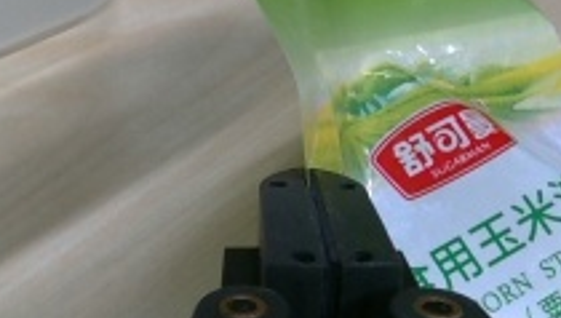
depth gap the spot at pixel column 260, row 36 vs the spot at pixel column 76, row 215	0.051 m
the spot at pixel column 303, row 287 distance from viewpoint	0.085 m
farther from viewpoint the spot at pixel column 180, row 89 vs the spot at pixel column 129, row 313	the spot at pixel column 180, row 89
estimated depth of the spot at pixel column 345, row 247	0.088 m
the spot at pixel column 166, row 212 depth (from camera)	0.160 m
